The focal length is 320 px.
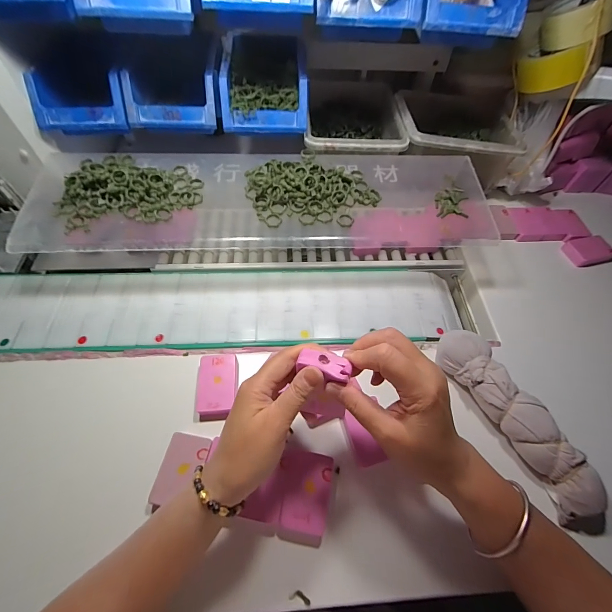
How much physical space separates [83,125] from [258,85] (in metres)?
0.25

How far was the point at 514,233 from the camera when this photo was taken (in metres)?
0.55

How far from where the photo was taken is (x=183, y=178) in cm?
44.1

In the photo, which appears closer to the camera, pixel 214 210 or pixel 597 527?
pixel 597 527

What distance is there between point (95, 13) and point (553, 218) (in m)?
0.72

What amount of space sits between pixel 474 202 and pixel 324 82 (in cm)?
34.5

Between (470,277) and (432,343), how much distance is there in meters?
0.15

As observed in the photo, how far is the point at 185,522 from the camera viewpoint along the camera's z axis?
0.24 m

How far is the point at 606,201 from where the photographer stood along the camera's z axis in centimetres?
61.1

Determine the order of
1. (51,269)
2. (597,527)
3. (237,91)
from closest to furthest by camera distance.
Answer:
(597,527) → (237,91) → (51,269)

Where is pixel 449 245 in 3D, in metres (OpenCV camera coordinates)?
(0.245, -0.104, 0.538)

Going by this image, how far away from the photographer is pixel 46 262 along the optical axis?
500mm

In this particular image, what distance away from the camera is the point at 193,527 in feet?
0.79

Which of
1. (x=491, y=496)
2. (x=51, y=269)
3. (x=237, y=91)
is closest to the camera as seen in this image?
(x=491, y=496)

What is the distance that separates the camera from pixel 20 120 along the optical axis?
17.25 inches

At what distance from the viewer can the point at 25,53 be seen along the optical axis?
438 millimetres

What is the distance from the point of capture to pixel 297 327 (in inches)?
17.34

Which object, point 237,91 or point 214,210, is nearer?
point 237,91

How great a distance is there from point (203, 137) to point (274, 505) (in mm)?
652

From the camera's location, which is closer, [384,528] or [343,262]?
[384,528]

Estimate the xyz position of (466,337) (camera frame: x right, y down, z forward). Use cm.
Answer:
(19.8, 3.8, 39.1)

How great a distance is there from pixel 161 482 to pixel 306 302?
266 mm

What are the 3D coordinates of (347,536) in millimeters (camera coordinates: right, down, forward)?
(44, 240, 340)
